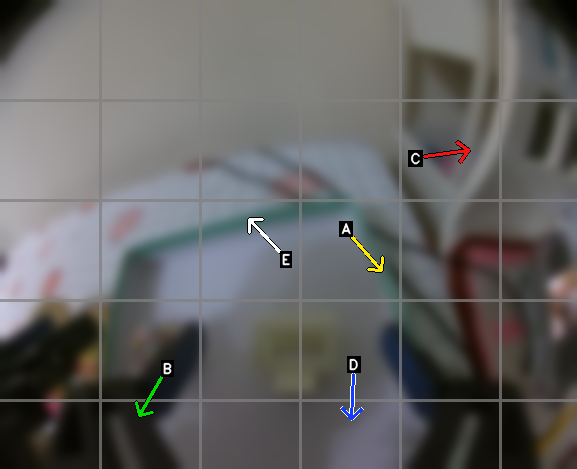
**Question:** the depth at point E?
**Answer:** ~20.1 centimeters.

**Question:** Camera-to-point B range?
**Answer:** ~4.1 centimeters.

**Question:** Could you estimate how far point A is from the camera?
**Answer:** ~15.0 centimeters.

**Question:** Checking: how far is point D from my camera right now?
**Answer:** ~10.8 centimeters.

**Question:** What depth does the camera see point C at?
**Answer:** ~17.9 centimeters.

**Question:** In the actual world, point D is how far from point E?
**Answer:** ~17.4 centimeters.

